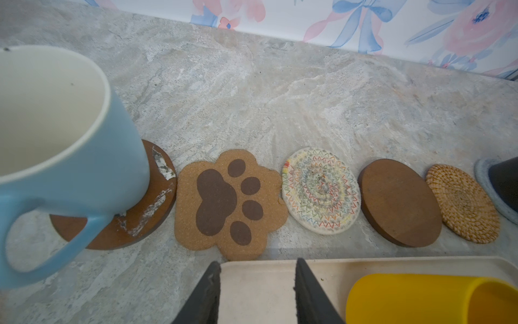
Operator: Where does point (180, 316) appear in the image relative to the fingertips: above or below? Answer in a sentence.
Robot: In the image, point (180, 316) is below the fingertips.
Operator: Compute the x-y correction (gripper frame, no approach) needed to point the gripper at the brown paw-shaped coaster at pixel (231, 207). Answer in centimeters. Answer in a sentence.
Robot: To center the brown paw-shaped coaster at pixel (231, 207) on the tool axis, the gripper moves 2.4 centimetres to the left and 3.7 centimetres down.
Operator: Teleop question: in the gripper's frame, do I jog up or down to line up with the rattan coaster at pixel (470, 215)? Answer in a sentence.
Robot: To aim directly at the rattan coaster at pixel (470, 215), the end effector must shift, in its own frame, down.
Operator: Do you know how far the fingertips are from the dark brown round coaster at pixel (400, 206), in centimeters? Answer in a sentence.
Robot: The gap from the gripper tips to the dark brown round coaster at pixel (400, 206) is around 22.8 centimetres.
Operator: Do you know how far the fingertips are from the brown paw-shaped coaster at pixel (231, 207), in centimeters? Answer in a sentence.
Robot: The gap from the gripper tips to the brown paw-shaped coaster at pixel (231, 207) is around 10.5 centimetres.
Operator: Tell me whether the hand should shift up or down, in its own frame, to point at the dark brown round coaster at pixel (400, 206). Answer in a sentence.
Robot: To aim directly at the dark brown round coaster at pixel (400, 206), the end effector must shift, in its own frame, down.
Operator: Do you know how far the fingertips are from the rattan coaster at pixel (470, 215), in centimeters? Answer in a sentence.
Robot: The gap from the gripper tips to the rattan coaster at pixel (470, 215) is around 33.4 centimetres.
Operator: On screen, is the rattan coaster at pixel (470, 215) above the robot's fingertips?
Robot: Yes.
